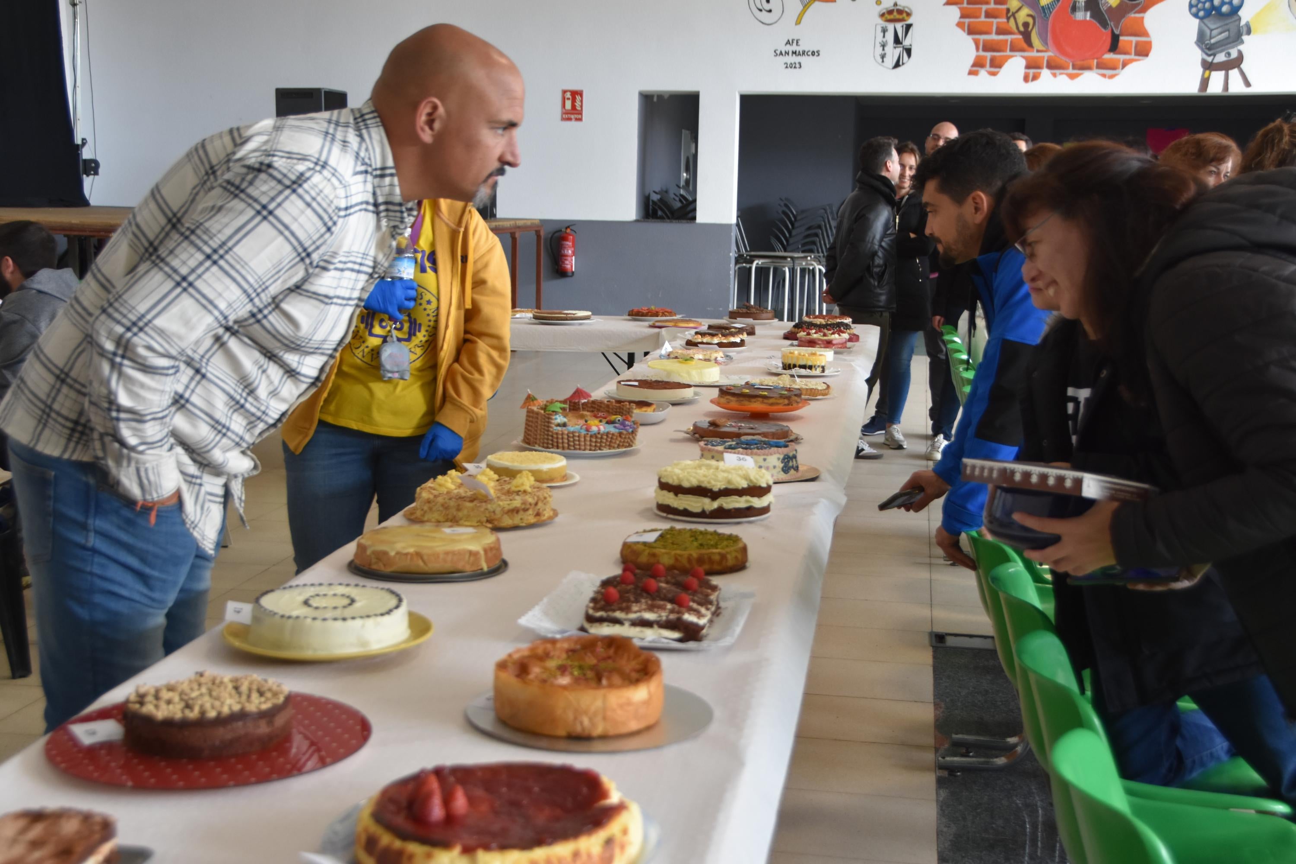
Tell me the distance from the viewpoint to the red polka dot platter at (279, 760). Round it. 2.3 meters
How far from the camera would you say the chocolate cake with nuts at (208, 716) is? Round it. 2.2 meters
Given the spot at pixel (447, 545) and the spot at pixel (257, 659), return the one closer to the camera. The spot at pixel (257, 659)
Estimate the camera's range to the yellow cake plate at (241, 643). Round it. 2.6 meters
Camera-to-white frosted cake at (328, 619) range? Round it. 2.6 meters
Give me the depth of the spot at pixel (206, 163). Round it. 2.7 meters
